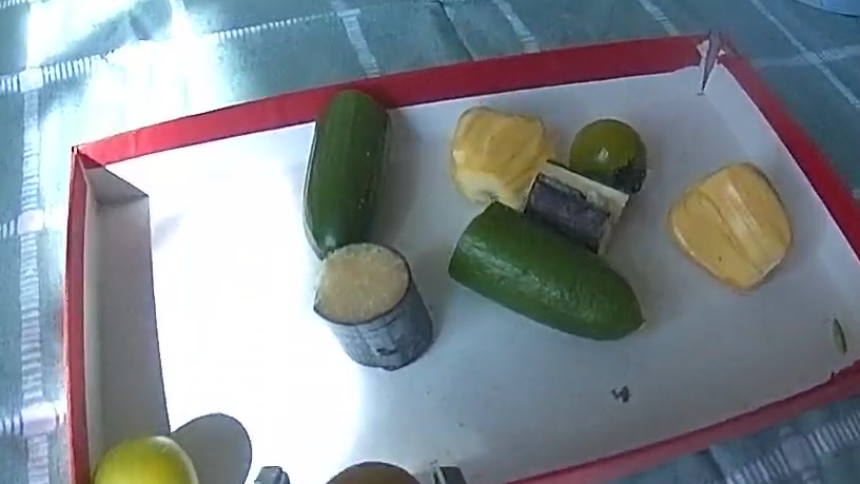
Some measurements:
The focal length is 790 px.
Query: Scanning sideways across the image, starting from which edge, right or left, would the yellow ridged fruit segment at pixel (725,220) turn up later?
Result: left
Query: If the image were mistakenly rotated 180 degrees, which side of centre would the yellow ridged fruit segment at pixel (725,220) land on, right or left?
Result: left
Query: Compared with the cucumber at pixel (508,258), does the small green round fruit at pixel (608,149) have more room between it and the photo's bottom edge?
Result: yes
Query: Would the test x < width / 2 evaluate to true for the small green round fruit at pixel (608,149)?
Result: no
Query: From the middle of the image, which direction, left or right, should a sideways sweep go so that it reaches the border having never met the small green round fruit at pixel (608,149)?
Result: left
